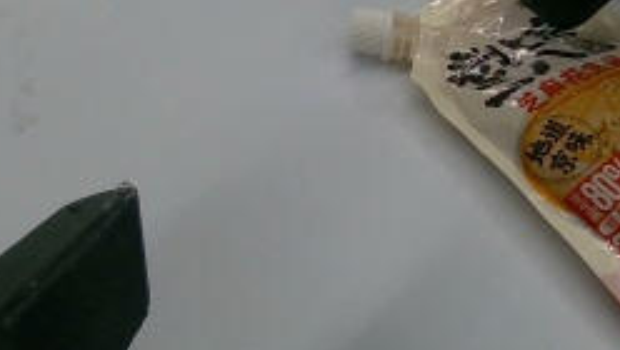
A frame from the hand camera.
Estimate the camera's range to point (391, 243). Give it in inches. Approx. 6.8 inches
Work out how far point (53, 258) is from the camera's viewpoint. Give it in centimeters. Approx. 7.3 centimeters
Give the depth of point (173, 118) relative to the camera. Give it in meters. Approx. 0.222 meters
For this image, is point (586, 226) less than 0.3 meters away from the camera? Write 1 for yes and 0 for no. 1
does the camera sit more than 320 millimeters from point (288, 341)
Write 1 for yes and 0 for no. 0
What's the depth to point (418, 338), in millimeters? Approx. 153 millimeters
